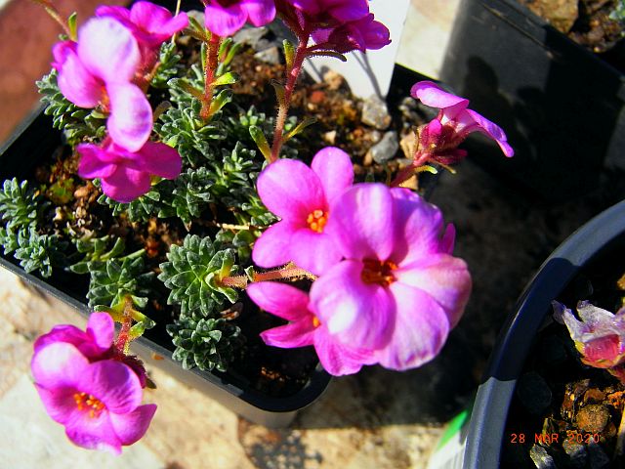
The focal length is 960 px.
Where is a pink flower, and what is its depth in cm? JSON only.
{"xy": [391, 276], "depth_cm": 12.9}
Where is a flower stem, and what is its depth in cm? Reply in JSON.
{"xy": [288, 94], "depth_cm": 15.6}
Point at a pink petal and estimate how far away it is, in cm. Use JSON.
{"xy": [353, 307], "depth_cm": 12.0}
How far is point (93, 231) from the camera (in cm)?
17.8
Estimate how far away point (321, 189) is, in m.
0.134
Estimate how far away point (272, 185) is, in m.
0.132
